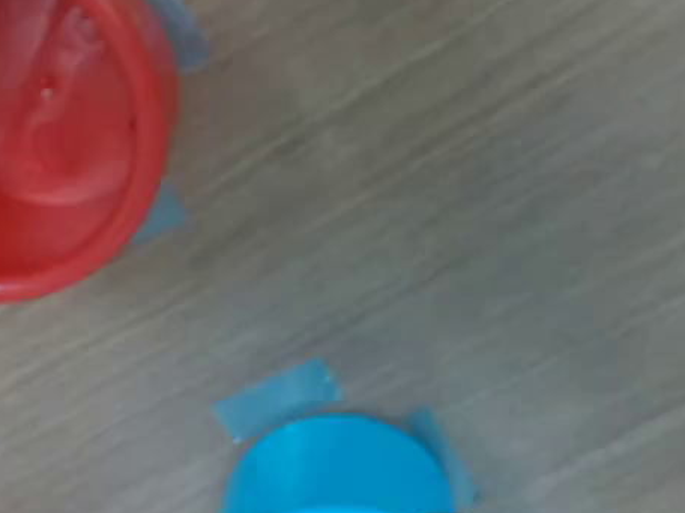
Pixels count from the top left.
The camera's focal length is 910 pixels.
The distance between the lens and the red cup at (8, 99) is 28.7 cm.
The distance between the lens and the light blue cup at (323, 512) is 25.4 cm.
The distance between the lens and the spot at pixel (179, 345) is 32.0 cm.
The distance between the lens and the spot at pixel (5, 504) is 34.1 cm.
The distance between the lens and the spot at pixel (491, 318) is 31.6 cm.
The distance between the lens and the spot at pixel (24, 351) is 32.1 cm.
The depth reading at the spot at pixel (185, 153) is 29.7 cm.
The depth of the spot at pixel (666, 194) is 30.1 cm.
